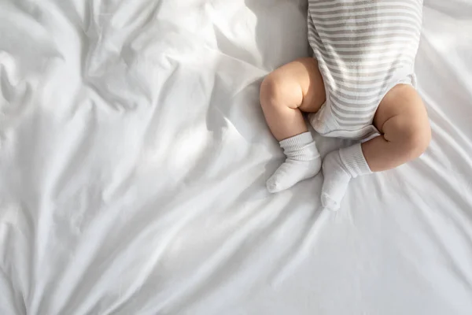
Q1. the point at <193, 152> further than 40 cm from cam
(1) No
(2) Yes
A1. 2

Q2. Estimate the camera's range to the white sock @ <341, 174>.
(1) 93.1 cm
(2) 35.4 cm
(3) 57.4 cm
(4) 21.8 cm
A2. 1

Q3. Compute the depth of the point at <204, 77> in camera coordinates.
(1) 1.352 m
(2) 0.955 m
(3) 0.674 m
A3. 2

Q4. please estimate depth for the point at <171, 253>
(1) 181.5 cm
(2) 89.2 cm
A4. 2

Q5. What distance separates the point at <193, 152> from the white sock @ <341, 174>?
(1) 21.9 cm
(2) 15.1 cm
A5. 1

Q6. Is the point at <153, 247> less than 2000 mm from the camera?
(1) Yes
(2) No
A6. 1

